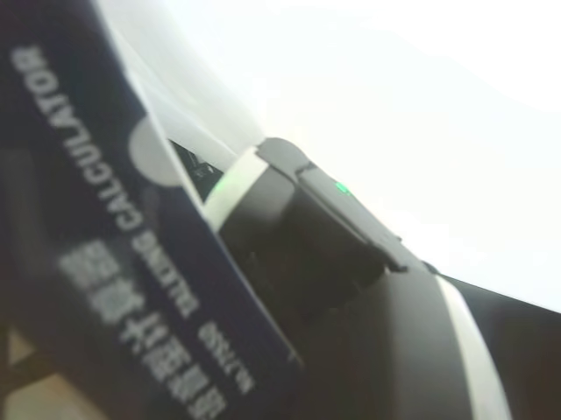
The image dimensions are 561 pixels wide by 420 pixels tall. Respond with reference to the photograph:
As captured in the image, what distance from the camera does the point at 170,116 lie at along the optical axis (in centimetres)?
36.7

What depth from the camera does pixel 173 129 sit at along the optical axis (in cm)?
37.9

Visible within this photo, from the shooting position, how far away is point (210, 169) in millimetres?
417
